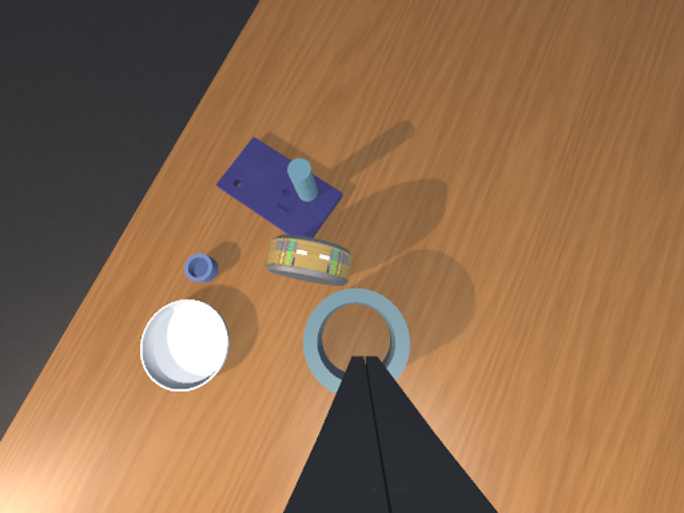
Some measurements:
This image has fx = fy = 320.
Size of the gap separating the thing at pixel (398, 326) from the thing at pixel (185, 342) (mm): 86
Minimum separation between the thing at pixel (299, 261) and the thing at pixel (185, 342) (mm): 77
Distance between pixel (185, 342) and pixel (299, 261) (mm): 181
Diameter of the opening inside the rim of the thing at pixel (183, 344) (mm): 92
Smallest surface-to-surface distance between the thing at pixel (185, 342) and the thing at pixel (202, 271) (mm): 20
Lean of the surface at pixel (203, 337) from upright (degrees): 90
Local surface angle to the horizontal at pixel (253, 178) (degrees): 0
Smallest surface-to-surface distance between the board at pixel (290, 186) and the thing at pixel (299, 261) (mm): 5
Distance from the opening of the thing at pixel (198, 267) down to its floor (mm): 13
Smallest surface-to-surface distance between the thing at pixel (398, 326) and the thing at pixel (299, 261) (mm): 5
